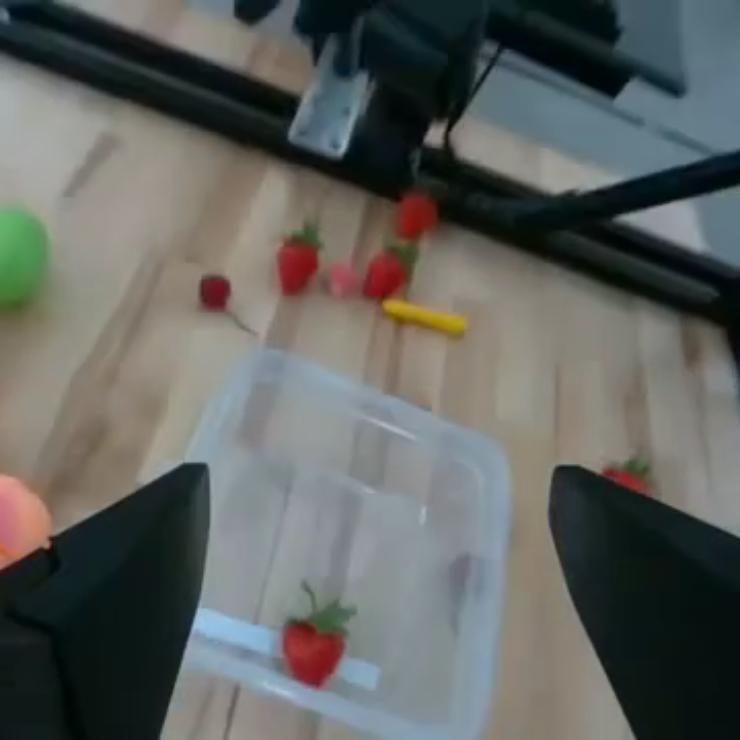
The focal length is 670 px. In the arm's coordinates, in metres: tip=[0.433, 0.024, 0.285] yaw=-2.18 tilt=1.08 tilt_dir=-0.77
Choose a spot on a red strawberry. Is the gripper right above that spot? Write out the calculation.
Red strawberry: at (297, 257)
Where the gripper would land: below the picture
Gap right in the picture ≈ 0.032 m
Gap up in the picture ≈ 0.322 m
Picture right, in the arm's axes = (cos(yaw), sin(yaw)) = (cos(-2.18), sin(-2.18)) = (-0.572, -0.820)
Picture up, in the arm's axes = (-sin(yaw), cos(yaw)) = (0.820, -0.572)
Move = gap right * picture right + gap up * picture up = 0.032 * (-0.572, -0.820) + 0.322 * (0.820, -0.572) = (0.246, -0.210) m
New position = tip + move = (0.433, 0.024) + (0.246, -0.210) = (0.679, -0.186) m
Length of the move = sqrt(0.246^2 + (-0.210)^2) = 0.323 m
Lined up (within 0.02 m)? 0.323 >= 0.02, so no
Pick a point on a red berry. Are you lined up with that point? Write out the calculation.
Red berry: at (214, 286)
Where the gripper would land: below the picture
Gap right in the picture ≈ -0.021 m
Gap up in the picture ≈ 0.289 m
Picture right, in the arm's axes = (cos(yaw), sin(yaw)) = (cos(-2.18), sin(-2.18)) = (-0.572, -0.820)
Picture up, in the arm's axes = (-sin(yaw), cos(yaw)) = (0.820, -0.572)
Move = gap right * picture right + gap up * picture up = -0.021 * (-0.572, -0.820) + 0.289 * (0.820, -0.572) = (0.249, -0.148) m
New position = tip + move = (0.433, 0.024) + (0.249, -0.148) = (0.682, -0.124) m
Length of the move = sqrt(0.249^2 + (-0.148)^2) = 0.290 m
Lined up (within 0.02 m)? 0.290 >= 0.02, so no
